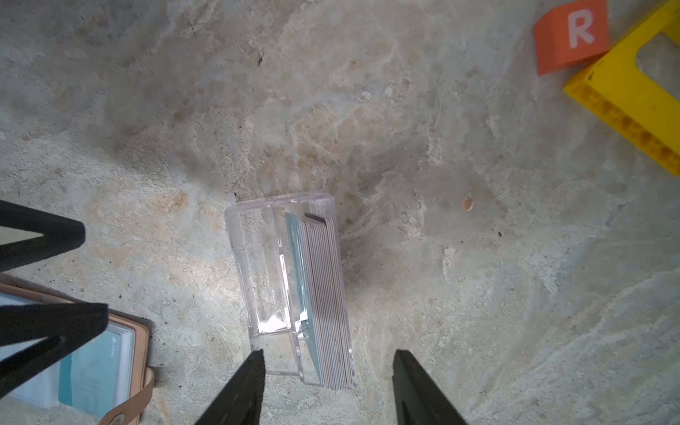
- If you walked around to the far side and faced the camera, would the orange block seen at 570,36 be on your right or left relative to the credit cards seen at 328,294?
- Left
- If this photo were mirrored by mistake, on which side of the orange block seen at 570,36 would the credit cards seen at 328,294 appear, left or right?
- Right
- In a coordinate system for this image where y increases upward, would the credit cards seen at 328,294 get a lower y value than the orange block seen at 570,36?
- Yes
